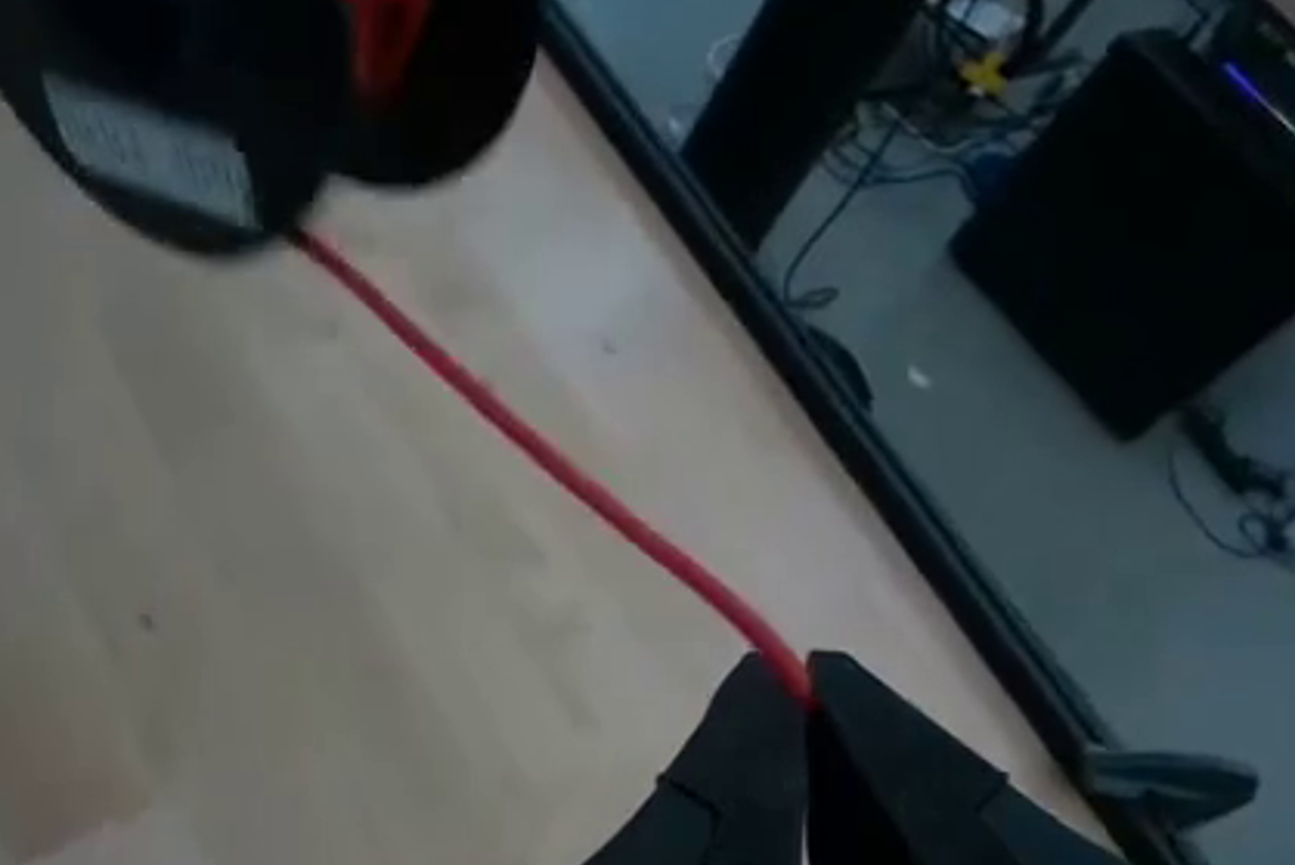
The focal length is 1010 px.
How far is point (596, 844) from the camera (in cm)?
36.3
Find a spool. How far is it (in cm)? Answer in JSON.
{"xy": [218, 79], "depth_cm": 12.1}
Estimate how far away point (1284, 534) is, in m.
2.31
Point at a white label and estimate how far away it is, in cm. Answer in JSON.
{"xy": [140, 150], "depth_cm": 13.1}
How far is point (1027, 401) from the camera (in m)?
2.14
